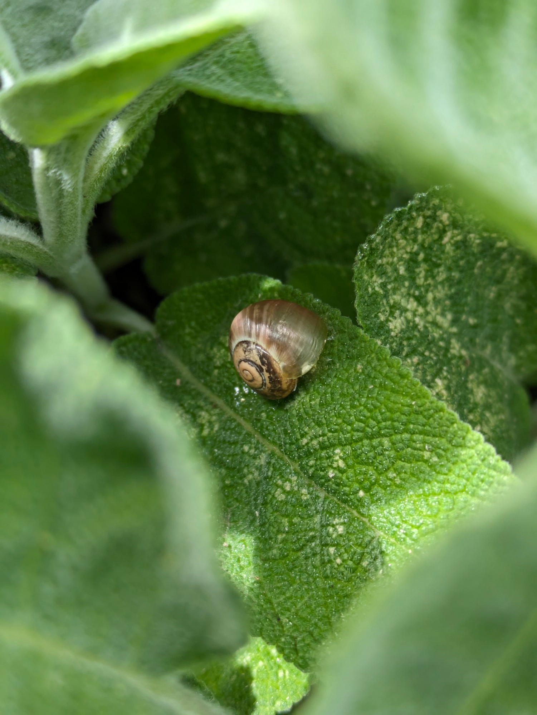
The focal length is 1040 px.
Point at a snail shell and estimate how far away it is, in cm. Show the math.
Position in the image: (275, 345)
Edge pixels: (246, 384), (303, 307)
Size in pixels = √((303 − 246)² + (384 − 307)²) = 96 px
Actual size ≈ 1.5 cm
Depth = focal length × actual size ÷ size in pixels = 1040 × 1.5 ÷ 96 = 16.2 cm
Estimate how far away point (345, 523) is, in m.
0.150
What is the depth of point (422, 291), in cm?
16.0
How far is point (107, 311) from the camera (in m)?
0.182
